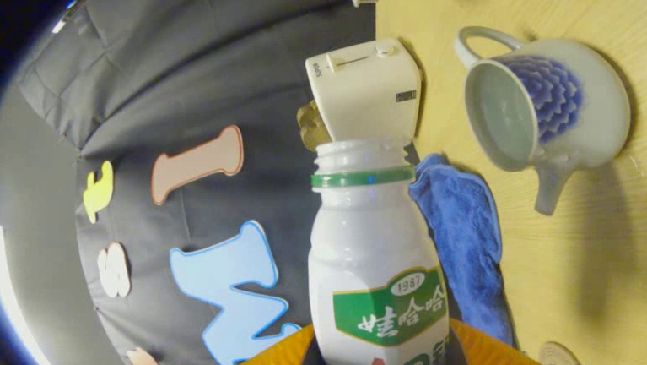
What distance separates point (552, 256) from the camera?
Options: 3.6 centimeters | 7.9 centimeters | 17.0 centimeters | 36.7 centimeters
17.0 centimeters
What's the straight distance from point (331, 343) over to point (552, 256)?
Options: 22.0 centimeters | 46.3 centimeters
22.0 centimeters
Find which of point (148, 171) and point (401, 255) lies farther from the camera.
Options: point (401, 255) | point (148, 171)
point (148, 171)
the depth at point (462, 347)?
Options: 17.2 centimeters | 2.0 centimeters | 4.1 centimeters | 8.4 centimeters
8.4 centimeters
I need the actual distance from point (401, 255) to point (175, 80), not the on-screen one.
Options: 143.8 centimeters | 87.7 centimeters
87.7 centimeters
